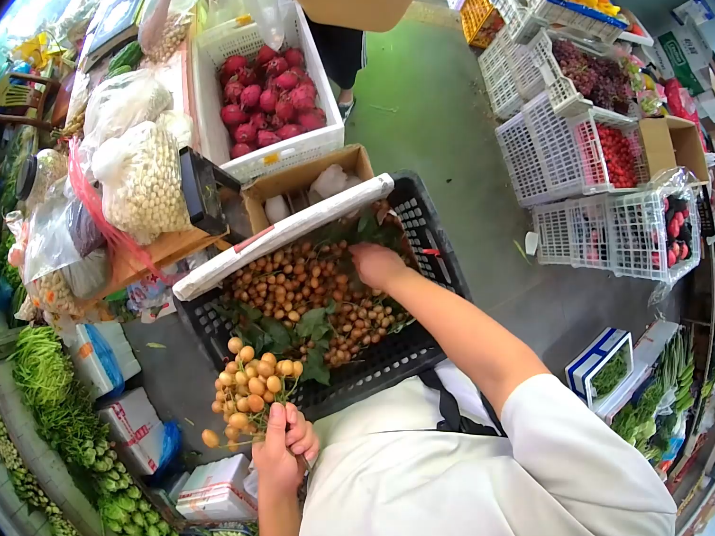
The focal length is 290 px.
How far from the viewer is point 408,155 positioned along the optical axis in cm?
137.1

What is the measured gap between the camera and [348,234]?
2.231ft

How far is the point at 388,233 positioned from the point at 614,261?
100.7 cm

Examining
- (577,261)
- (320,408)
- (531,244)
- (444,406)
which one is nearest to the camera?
(444,406)

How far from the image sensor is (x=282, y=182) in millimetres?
799

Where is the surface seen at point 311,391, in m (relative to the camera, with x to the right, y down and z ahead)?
(-0.101, 0.264, 0.583)

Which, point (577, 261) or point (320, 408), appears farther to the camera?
point (577, 261)

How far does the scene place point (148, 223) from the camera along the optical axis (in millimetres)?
415

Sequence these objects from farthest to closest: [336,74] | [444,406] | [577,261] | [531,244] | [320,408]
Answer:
[531,244] > [577,261] > [336,74] > [320,408] > [444,406]

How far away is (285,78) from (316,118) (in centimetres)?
19.4

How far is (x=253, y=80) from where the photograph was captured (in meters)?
0.842

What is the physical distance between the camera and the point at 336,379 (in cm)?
59.3

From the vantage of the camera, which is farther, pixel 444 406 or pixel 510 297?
pixel 510 297

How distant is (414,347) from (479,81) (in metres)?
1.667

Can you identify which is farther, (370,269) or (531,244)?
(531,244)

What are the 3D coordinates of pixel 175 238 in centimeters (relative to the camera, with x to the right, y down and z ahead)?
(-38.6, -6.5, 53.1)

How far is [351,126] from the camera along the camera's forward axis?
134.5 cm

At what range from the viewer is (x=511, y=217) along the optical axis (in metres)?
1.445

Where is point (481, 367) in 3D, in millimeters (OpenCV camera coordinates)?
(164, 132, 347)

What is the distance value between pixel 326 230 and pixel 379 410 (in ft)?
1.375

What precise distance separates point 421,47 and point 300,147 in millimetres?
1337

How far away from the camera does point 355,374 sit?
57.6cm

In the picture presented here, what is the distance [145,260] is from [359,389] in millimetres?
547
